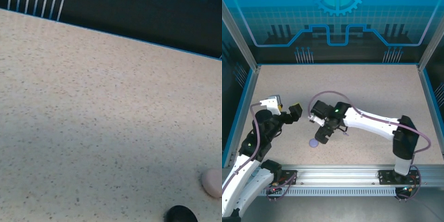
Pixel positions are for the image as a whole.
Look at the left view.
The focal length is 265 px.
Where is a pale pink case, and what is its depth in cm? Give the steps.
Position in the image: (215, 183)
Opposite edges: (213, 168), (215, 198)
Apparent span = √((215 - 213)² + (198 - 168)²) = 30 px
Real span ≈ 4.8 cm
Distance from the camera = focal length · real span / apparent span = 265 · 4.8 / 30 = 42.4 cm
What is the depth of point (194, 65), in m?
0.708
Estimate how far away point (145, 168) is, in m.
0.422
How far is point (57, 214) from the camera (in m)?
0.326
